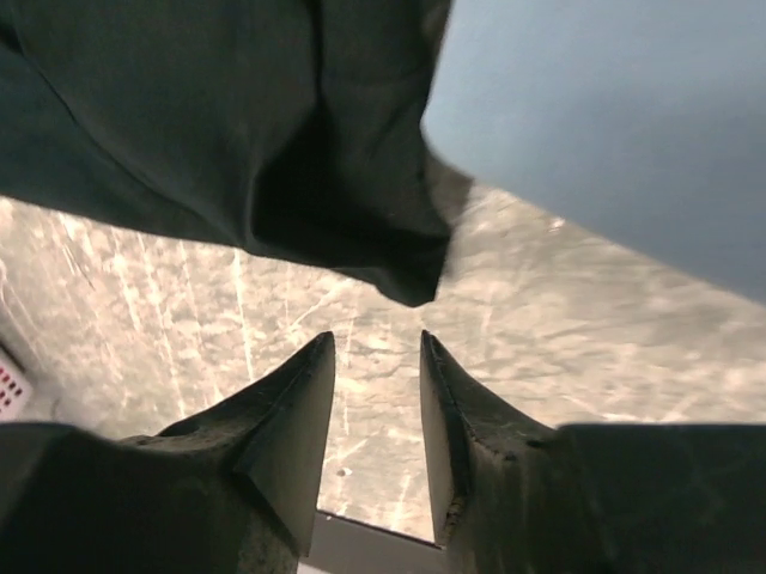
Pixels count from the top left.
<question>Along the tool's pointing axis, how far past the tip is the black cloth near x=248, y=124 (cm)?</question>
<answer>10.3</answer>
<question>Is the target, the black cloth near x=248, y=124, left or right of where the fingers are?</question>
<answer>left</answer>
